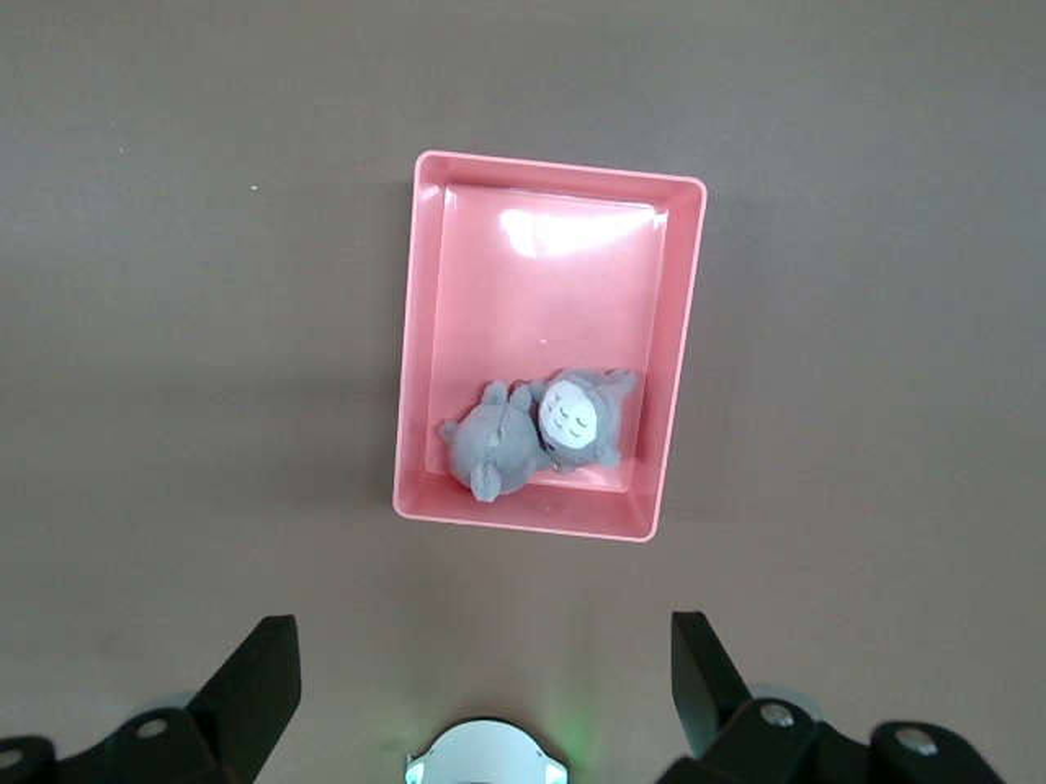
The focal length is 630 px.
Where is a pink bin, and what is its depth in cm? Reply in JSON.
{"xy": [549, 268], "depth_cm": 62.8}
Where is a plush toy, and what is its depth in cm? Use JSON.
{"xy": [496, 448], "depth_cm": 59.5}
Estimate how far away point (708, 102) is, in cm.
59.3
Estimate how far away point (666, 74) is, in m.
0.59
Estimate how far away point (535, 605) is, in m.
0.70
